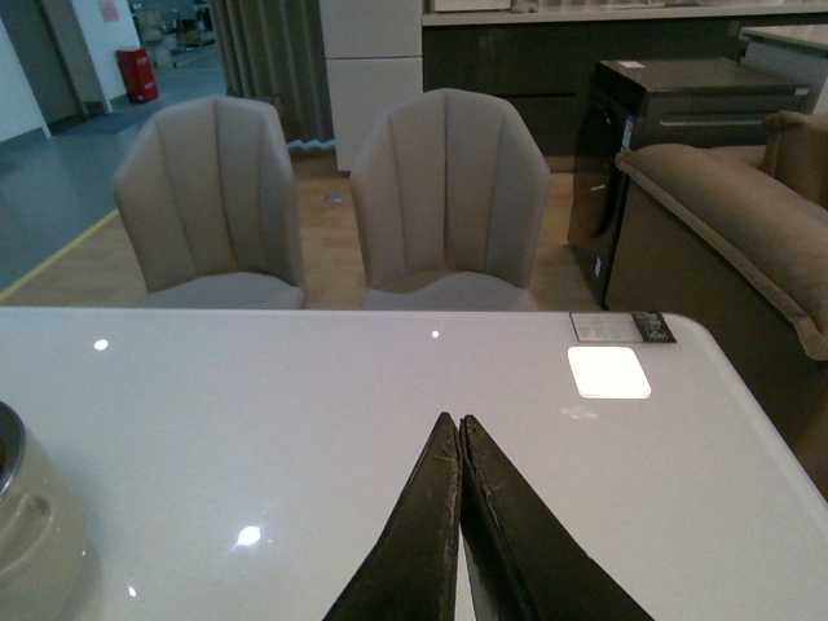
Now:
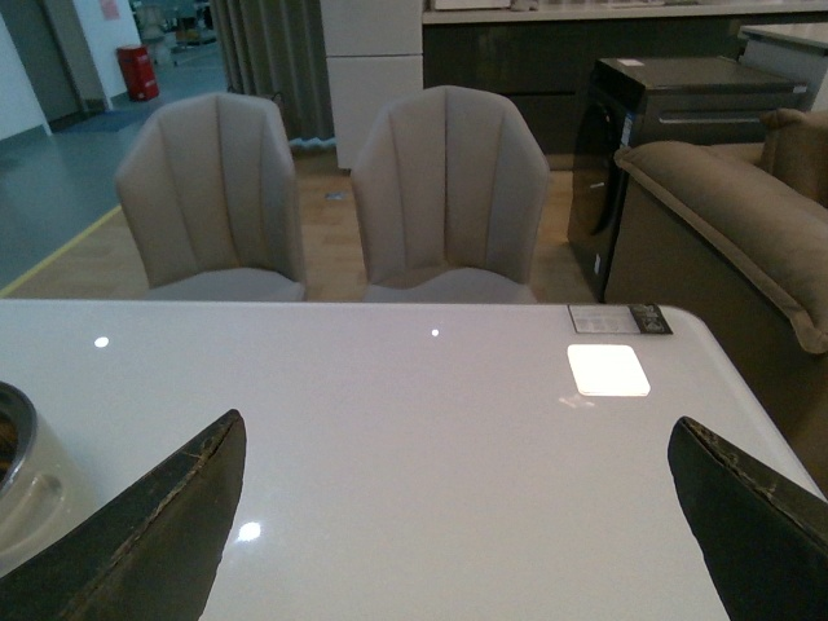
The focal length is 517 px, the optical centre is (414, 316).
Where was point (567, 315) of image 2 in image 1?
[569, 322]
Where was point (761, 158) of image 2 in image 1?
[763, 161]
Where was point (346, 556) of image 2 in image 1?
[344, 574]
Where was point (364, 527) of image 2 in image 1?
[362, 542]
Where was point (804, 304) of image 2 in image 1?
[808, 311]
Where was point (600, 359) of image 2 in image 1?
[603, 367]
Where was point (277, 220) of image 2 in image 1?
[276, 224]
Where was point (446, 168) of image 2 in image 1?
[446, 172]
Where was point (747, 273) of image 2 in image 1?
[750, 278]
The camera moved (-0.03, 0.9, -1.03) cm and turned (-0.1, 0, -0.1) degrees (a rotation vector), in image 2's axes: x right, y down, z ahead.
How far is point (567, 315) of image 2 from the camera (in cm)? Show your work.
Match in image 1: (569, 322)
Lens distortion: small
Without the rotation = (569, 322) rotated by (0.1, 0, 0.1) degrees = (569, 321)
Disparity in y = 321 - 315 = 6 px, too small to triangulate
Depth ~ 78.9 cm
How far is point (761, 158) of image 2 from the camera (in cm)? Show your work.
Match in image 1: (763, 161)
Lens distortion: small
Without the rotation = (763, 161) rotated by (0.1, 0, 0.1) degrees = (763, 161)
Disparity in y = 161 - 158 = 3 px, too small to triangulate
Depth ~ 149.3 cm
